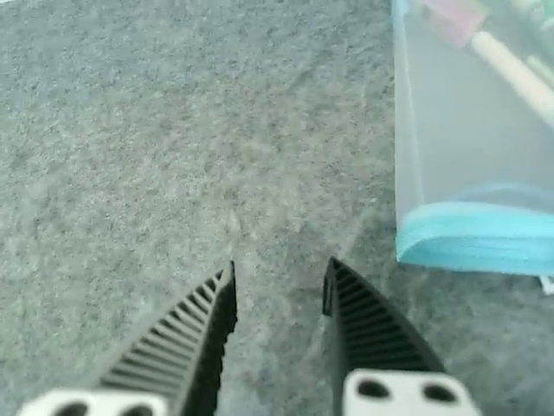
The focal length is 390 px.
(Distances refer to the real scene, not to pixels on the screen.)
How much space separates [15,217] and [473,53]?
0.289m

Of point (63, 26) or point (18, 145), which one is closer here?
point (18, 145)

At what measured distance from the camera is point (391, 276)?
0.185 meters

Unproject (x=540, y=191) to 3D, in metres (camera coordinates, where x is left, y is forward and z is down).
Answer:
(-0.128, 0.188, -0.008)

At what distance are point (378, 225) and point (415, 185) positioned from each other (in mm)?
29

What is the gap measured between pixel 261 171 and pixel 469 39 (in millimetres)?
149

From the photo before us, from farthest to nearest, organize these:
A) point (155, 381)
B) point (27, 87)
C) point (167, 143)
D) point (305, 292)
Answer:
point (27, 87), point (167, 143), point (305, 292), point (155, 381)

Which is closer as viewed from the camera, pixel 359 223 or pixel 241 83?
pixel 359 223

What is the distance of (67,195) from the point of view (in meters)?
0.235

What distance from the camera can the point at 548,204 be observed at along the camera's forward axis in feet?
0.606

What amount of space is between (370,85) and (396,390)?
197mm

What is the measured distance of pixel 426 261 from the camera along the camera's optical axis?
0.547 ft

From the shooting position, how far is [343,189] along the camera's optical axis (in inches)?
8.17

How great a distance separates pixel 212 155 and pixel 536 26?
0.680 ft

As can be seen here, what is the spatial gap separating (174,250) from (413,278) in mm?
121

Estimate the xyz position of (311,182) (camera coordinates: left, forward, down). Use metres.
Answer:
(-0.020, 0.212, -0.014)

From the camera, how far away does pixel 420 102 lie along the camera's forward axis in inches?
8.74

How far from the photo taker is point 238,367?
179mm

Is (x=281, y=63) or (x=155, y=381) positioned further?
(x=281, y=63)

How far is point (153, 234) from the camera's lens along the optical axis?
0.214 meters

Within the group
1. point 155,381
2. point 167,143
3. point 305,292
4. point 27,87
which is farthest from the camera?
point 27,87

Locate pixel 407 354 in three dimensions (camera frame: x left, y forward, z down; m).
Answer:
(-0.029, 0.085, 0.032)

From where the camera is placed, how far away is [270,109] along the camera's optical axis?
237 millimetres
